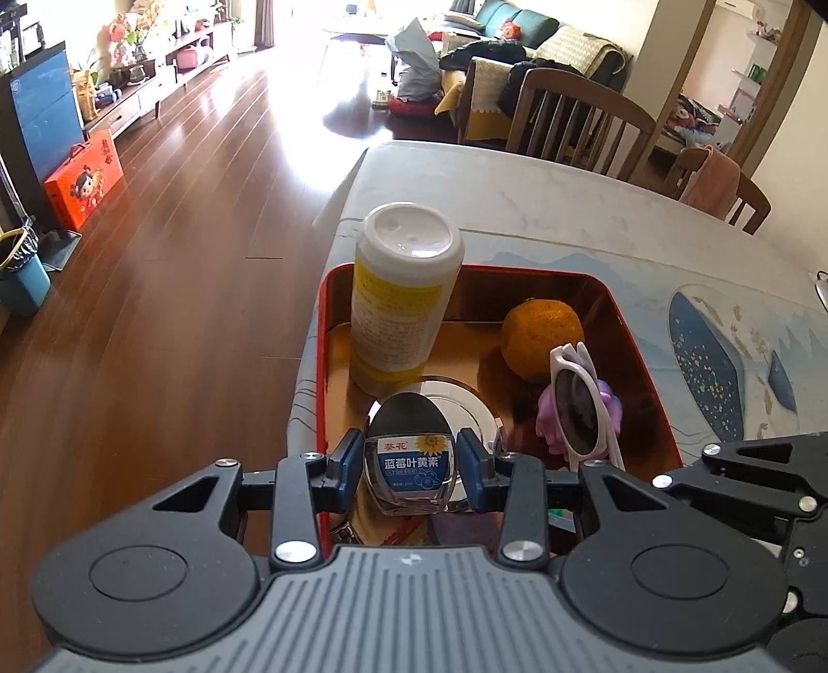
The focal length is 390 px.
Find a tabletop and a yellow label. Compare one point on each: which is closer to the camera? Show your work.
Tabletop: pixel (595, 218), depth ~ 40.6 cm
Yellow label: pixel (399, 306), depth ~ 16.1 cm
Compare the depths: 16.1 < 40.6
Closer: yellow label
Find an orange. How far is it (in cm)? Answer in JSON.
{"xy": [541, 337], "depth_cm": 21.3}
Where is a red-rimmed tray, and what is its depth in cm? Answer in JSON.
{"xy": [638, 365], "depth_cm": 20.3}
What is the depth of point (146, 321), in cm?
108.9
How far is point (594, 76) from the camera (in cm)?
148.9
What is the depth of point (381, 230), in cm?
15.2
